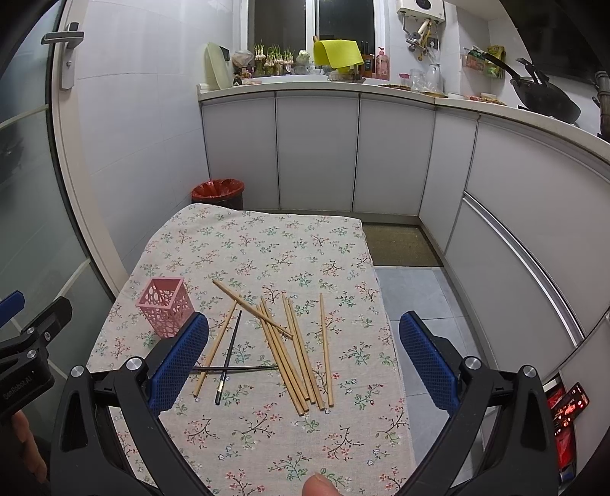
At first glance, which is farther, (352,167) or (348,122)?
(352,167)

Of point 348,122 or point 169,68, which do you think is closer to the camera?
point 169,68

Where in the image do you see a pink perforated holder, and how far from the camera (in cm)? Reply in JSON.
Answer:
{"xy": [165, 311], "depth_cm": 32.3}

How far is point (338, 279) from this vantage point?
51.2cm

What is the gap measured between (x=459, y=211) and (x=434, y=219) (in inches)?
9.56

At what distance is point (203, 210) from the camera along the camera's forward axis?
72.4 centimetres

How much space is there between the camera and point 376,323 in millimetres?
408

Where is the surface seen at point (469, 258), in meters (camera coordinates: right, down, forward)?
(0.626, 0.036, 0.736)

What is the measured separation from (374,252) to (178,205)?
3.103 feet

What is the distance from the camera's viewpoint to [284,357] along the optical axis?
0.356 meters

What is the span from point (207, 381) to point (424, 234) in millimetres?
1296

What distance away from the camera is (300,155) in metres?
1.106

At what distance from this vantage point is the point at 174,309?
0.334 m

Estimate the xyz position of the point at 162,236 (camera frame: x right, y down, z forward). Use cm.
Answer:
(-42.4, -3.9, 60.7)

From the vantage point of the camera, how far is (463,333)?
696 mm

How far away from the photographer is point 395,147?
3.403 feet

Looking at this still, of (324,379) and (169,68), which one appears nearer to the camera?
(324,379)

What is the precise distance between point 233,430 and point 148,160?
34.18 inches

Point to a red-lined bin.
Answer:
(217,192)
